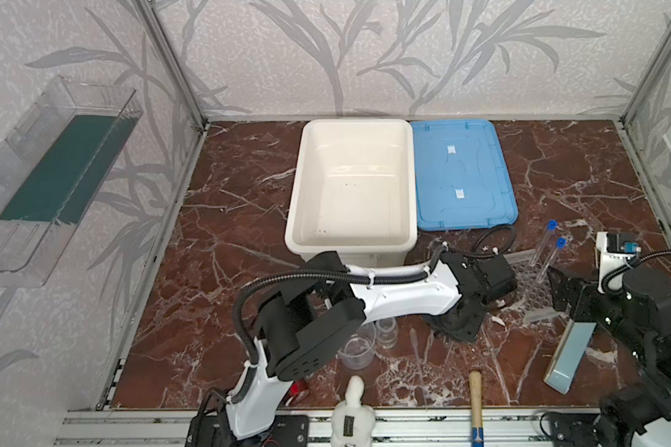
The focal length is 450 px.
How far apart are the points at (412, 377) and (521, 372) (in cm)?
20.0
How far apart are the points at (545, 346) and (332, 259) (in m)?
0.55
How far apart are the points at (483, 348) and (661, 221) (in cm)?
54.6
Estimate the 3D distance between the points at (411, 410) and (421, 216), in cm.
39.5
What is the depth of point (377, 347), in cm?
84.9
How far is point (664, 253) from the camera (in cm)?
63.2
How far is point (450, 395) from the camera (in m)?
0.80
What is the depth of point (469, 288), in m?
0.63
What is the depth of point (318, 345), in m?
0.47
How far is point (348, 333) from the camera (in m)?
0.49
